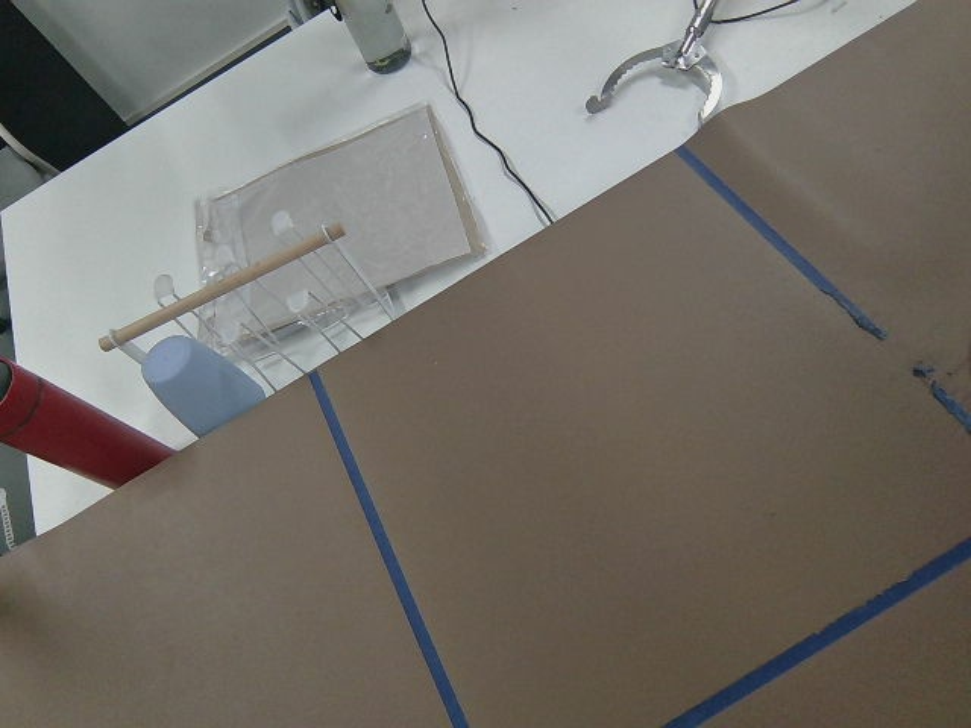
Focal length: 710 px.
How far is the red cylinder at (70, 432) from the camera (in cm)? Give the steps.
Physical span ≈ 5.8 cm
Edges: (54, 463), (87, 403)
Span in the image = sqrt((87 - 54)^2 + (463 - 403)^2) = 68 px
Distance = focal length * physical span / span in the image = 710 * 5.8 / 68 = 60.6 cm
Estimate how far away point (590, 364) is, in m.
0.58
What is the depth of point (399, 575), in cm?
54.5
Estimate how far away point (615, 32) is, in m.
0.91
